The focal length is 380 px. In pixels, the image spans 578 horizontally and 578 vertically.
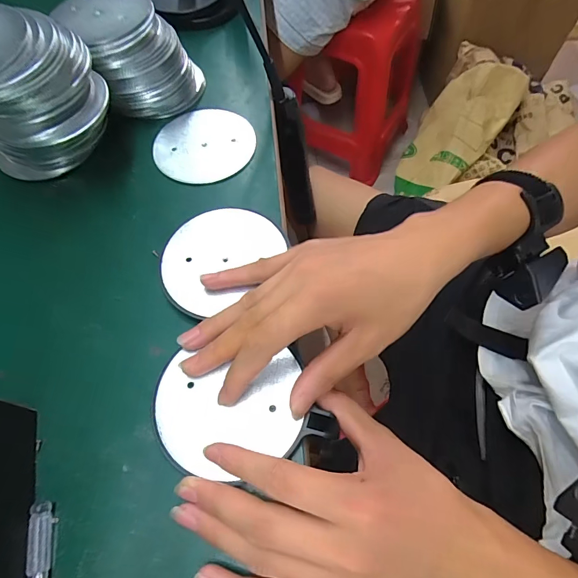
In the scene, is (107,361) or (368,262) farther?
(107,361)

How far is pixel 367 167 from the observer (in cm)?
125.2

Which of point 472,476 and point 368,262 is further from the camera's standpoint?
point 472,476

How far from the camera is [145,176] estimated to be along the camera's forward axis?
0.344m

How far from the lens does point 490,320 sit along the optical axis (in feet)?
1.351

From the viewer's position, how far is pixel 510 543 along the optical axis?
0.209 metres

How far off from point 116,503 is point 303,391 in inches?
5.08

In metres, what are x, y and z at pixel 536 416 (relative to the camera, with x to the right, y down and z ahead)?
(0.212, 0.109, 0.328)

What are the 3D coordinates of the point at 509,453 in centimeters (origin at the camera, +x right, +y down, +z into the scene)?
(22.0, 16.4, 38.4)

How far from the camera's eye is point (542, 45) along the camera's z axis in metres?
1.122

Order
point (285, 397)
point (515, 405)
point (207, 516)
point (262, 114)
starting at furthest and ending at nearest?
point (262, 114), point (515, 405), point (285, 397), point (207, 516)

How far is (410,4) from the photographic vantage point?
0.944m

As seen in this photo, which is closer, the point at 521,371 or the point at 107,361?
the point at 107,361

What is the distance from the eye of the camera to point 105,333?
0.917 ft

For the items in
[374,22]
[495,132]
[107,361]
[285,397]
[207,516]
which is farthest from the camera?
[495,132]

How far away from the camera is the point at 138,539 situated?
0.220 meters

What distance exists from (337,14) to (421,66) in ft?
2.145

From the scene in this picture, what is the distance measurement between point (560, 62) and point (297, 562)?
5.838 feet

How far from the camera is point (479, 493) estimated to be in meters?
0.370

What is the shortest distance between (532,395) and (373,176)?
1058 mm

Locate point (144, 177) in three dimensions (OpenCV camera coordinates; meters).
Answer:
(-0.130, -0.100, 0.344)

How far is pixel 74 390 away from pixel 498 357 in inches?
14.95
